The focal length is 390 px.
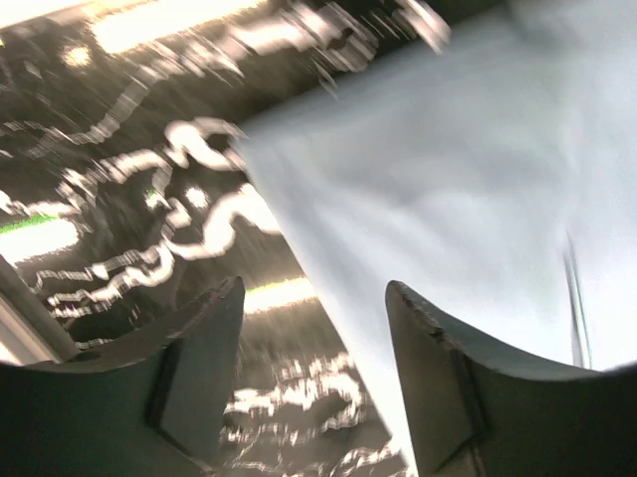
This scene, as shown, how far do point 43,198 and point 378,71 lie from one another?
0.554 ft

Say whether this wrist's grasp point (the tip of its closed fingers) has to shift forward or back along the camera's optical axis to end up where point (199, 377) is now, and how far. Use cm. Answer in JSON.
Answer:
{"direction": "back", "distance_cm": 5.3}

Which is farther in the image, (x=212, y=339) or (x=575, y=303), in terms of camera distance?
(x=575, y=303)

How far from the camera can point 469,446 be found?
0.07 m

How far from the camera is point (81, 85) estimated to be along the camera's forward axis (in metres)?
0.16

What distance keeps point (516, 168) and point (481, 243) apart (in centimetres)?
4.1

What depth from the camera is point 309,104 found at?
0.551 ft

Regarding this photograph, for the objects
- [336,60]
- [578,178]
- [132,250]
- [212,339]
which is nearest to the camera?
[212,339]

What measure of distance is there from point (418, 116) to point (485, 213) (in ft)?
0.19

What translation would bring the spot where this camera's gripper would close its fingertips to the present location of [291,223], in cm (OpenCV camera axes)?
(-1.3, -2.9, 4.8)

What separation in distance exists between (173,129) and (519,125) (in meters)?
0.15

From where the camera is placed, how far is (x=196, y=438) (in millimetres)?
95

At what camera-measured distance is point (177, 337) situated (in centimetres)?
9.0

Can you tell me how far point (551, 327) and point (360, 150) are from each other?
0.525 feet

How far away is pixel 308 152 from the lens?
178mm

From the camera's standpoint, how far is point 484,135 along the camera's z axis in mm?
176

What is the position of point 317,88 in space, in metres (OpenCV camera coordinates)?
(-0.001, -0.065, 0.164)

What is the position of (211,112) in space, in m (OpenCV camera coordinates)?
(-0.047, -0.056, 0.168)

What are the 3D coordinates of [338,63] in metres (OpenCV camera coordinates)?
(0.008, -0.074, 0.159)

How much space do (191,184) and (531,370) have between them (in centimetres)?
16.1

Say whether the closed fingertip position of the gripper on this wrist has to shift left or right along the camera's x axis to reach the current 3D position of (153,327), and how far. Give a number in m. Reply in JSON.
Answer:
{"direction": "left", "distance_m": 0.040}

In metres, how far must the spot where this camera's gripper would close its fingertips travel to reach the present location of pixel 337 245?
0.06

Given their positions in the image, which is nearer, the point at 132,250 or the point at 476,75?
the point at 476,75

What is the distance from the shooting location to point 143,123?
6.69 inches

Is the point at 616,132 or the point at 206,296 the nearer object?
the point at 206,296

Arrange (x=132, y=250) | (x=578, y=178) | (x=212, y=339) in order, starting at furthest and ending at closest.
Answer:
1. (x=132, y=250)
2. (x=578, y=178)
3. (x=212, y=339)

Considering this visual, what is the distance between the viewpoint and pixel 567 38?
0.16m
